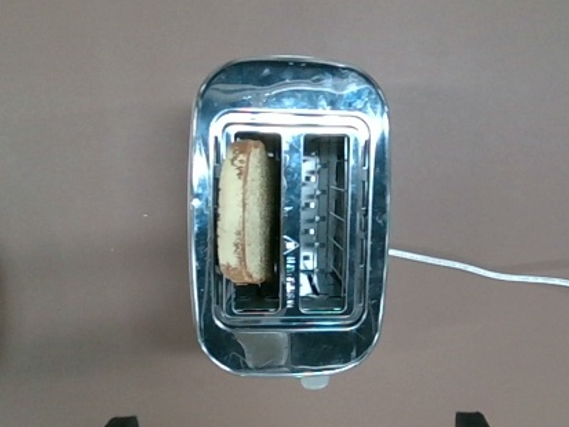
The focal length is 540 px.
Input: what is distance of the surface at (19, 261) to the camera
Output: The camera is separated from the surface at (19, 261) by 58.7 centimetres.
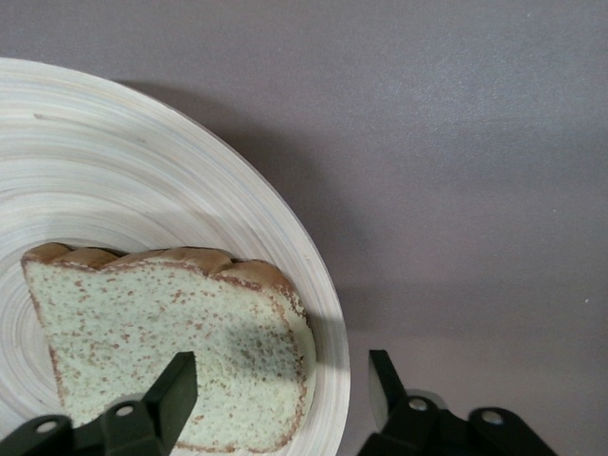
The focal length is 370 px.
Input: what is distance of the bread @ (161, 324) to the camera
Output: The camera is separated from the bread @ (161, 324) by 17.2 centimetres.
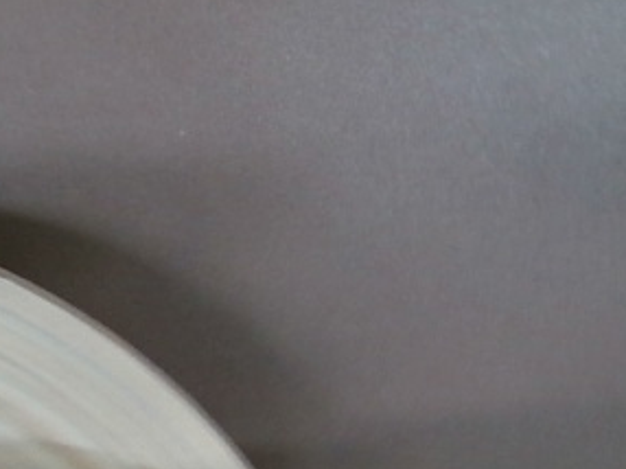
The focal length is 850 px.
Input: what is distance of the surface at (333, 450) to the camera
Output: The camera is separated from the surface at (333, 450) by 24.2 centimetres.
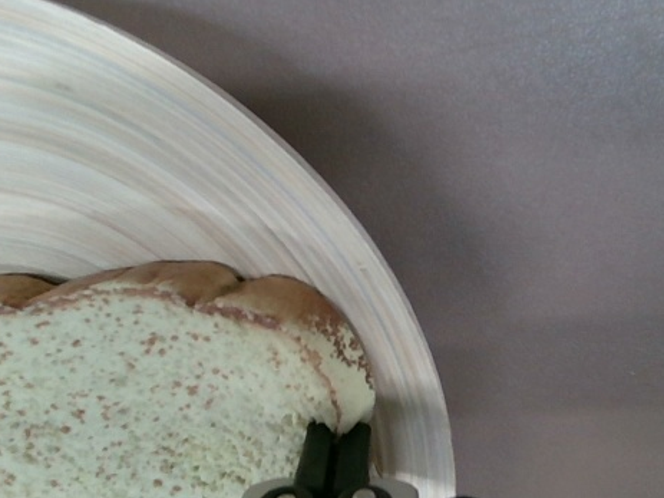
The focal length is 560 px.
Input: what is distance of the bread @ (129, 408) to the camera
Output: The camera is separated from the bread @ (129, 408) by 15.9 centimetres.
